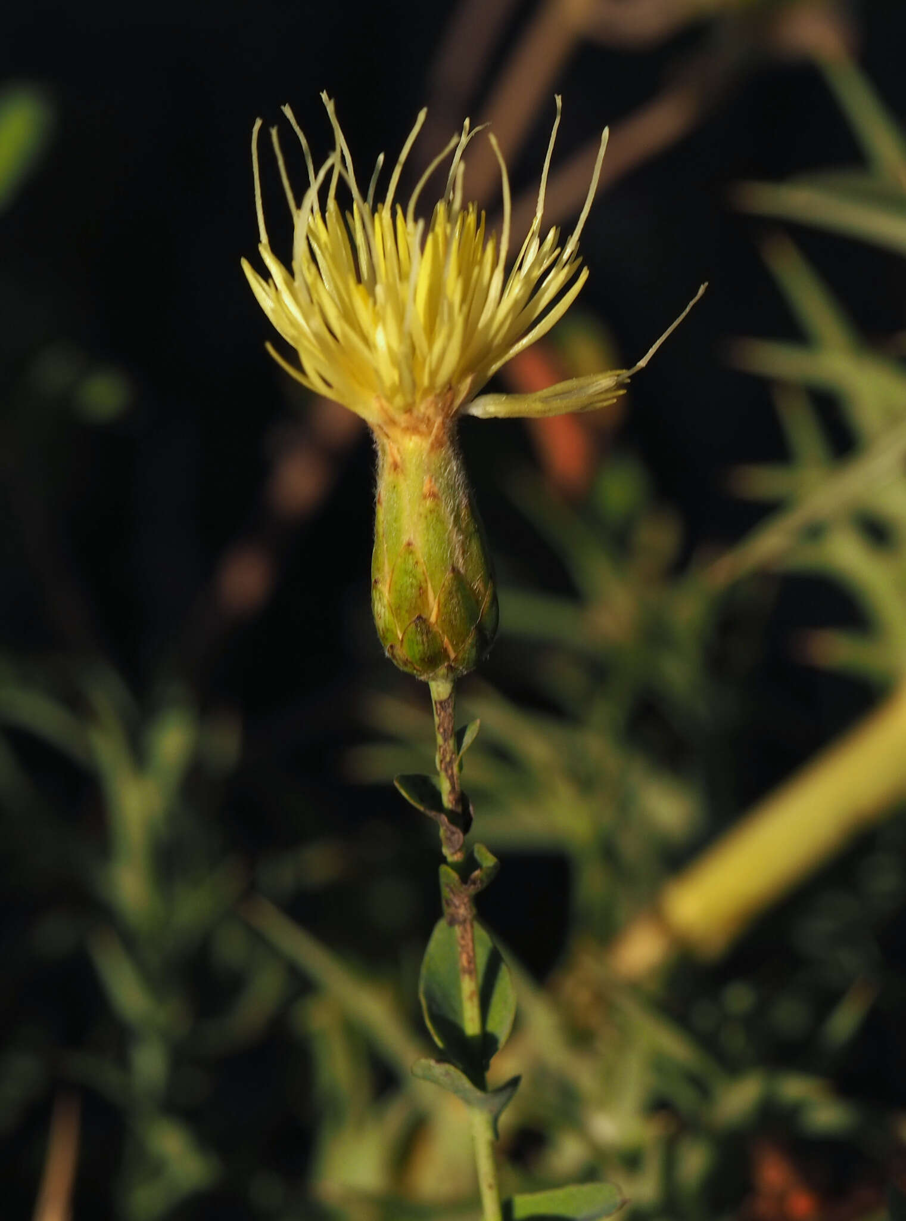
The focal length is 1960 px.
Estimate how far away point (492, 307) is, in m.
0.15
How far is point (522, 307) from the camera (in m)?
0.15
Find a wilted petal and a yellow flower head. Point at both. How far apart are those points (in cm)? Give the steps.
Wilted petal: pixel (571, 389), depth: about 14.8 cm
Yellow flower head: pixel (423, 368), depth: about 14.3 cm
Difference in the image plane: about 1.1 cm
Depth difference = 14.8 - 14.3 = 0.5 cm
Straight-line distance = sqrt(difference in the image plane^2 + depth difference^2) = sqrt(1.1^2 + 0.5^2) = 1.2 cm
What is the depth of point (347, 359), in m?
0.14
